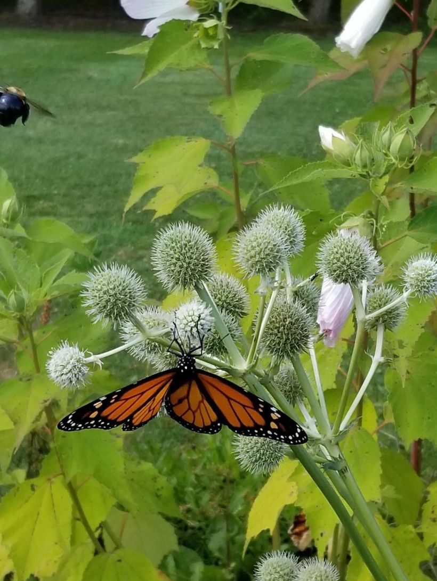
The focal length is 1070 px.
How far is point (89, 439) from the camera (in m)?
0.569
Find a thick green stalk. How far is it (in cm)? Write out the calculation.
Location: (353, 359)
Endpoints: (335, 433), (357, 288)
Size in the image = √((357 − 335)² + (433 − 288)²) = 147 px
Physical size ≈ 5.9 cm
Distance from the camera = focal length × physical size / size in the image = 1070 × 5.9 / 147 = 42.9 cm
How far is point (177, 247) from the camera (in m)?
0.439
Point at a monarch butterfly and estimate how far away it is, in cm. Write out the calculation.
Location: (186, 404)
Endpoints: (64, 417), (303, 431)
Size in the image = √((303 − 64)² + (431 − 417)²) = 239 px
Physical size ≈ 9.6 cm
Distance from the camera = focal length × physical size / size in the image = 1070 × 9.6 / 239 = 43.0 cm
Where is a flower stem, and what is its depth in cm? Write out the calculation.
Location: (232, 140)
Endpoints: (223, 6), (239, 228)
Size in the image = √((239 − 223)² + (228 − 6)²) = 223 px
Physical size ≈ 13.2 cm
Distance from the camera = focal length × physical size / size in the image = 1070 × 13.2 / 223 = 63.3 cm
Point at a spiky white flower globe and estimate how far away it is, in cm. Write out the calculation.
Location: (183, 256)
Endpoints: (179, 289), (187, 223)
Size in the image = √((187 − 179)² + (289 − 223)²) = 66 px
Physical size ≈ 2.7 cm
Distance from the camera = focal length × physical size / size in the image = 1070 × 2.7 / 66 = 43.8 cm
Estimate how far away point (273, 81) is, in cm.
63.4
